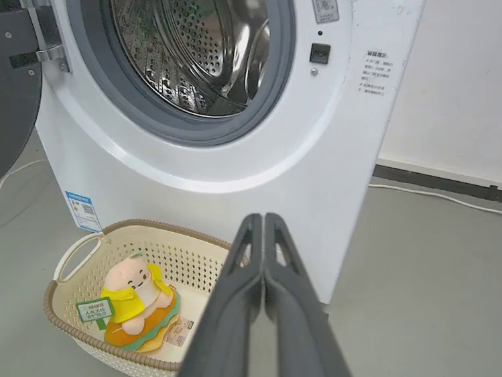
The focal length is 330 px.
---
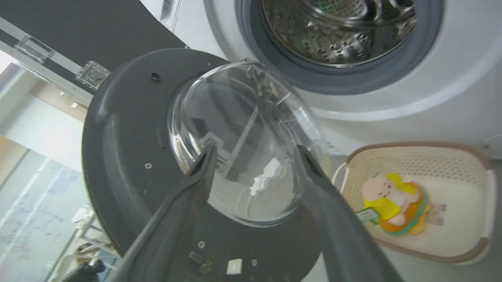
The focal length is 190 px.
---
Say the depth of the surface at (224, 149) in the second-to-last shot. Maybe 52.5 cm.
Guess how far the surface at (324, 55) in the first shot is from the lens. Its depth is about 39.8 cm.
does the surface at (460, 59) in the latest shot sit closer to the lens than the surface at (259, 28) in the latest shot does Yes
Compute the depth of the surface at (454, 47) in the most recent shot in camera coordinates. The surface at (454, 47) in the most recent shot sits about 23.1 cm away.
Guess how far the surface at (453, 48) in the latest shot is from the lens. Roughly 23.2 cm.
